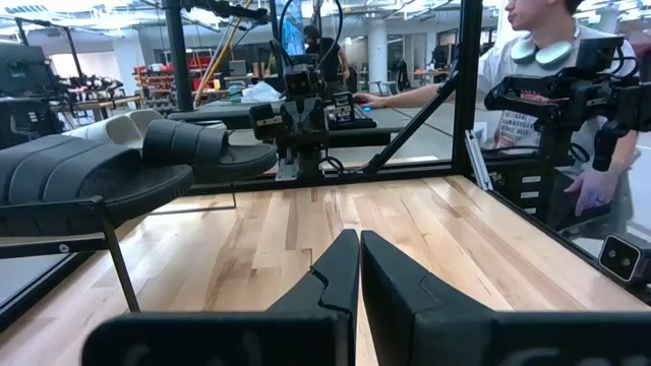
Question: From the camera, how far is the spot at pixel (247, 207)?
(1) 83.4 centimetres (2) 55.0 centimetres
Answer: (2) 55.0 centimetres

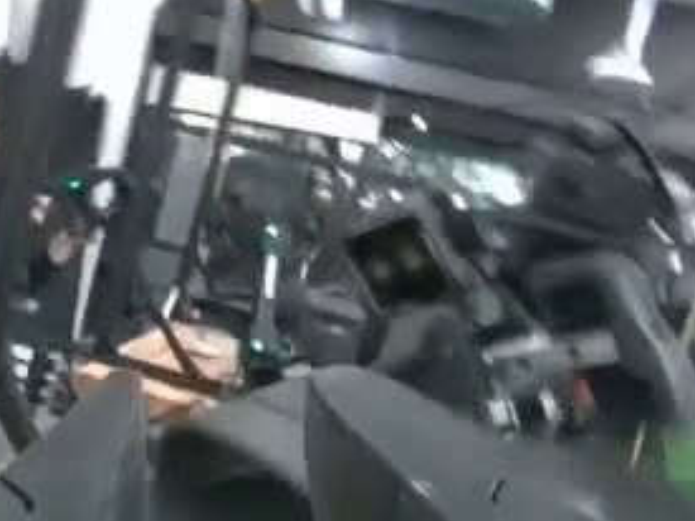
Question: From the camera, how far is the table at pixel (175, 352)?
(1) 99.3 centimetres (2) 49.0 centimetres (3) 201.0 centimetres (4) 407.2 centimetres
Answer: (3) 201.0 centimetres

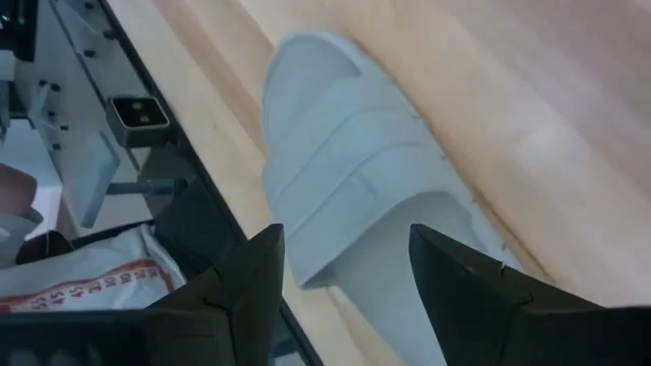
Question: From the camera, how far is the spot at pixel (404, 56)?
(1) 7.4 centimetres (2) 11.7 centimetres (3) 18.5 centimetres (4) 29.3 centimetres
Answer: (3) 18.5 centimetres

